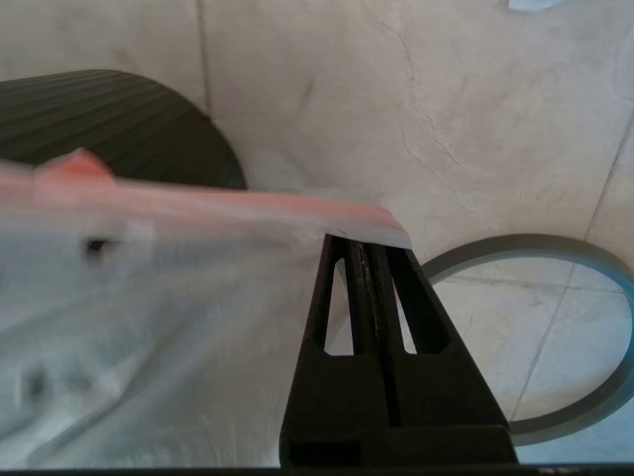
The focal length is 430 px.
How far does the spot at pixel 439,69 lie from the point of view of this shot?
about 11.3 inches
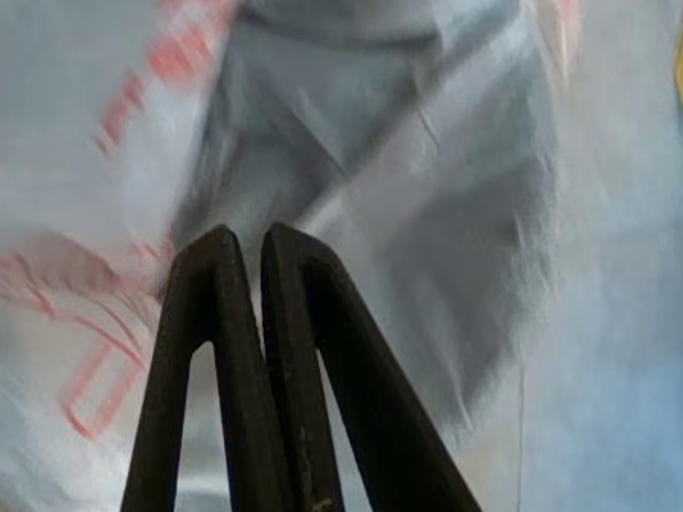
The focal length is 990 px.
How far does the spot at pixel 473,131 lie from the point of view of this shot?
about 15.6 inches
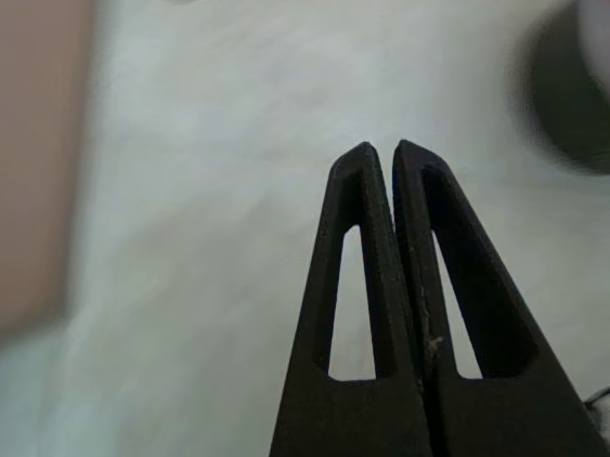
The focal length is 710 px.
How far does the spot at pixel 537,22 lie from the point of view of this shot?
about 30.3 inches
